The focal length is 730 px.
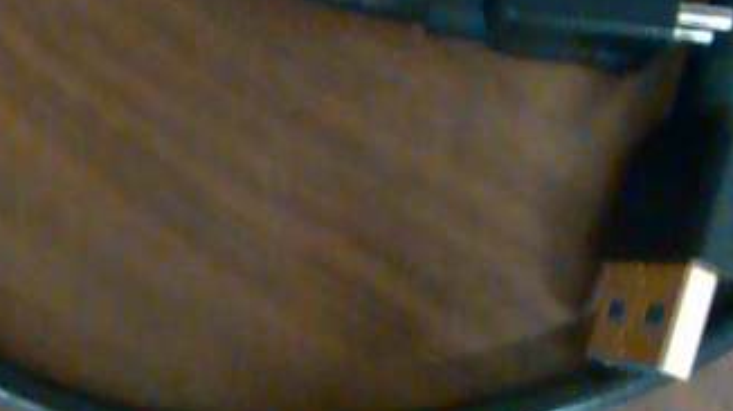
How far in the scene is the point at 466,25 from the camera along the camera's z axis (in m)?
0.103

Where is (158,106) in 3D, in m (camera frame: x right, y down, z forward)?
(-0.031, -0.015, 0.106)

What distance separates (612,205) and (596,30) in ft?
0.076

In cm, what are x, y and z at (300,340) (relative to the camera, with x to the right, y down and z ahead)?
(-1.0, 1.9, 10.2)

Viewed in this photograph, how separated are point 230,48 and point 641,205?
6.0cm

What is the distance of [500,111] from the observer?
4.14 inches

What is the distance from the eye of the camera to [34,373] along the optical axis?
0.336ft

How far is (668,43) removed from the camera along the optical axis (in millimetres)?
100

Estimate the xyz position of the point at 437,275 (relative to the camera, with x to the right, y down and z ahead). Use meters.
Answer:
(0.009, 0.010, 0.103)

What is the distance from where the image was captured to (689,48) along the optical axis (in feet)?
0.339

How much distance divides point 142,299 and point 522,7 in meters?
0.066

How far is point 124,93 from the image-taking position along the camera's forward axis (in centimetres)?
10.6

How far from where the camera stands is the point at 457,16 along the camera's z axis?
0.103m

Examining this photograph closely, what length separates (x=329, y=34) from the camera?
0.107 metres

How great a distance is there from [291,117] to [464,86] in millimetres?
25

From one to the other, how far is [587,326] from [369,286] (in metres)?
0.030

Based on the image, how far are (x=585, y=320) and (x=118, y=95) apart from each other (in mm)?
74

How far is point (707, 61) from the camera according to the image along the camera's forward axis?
101 millimetres
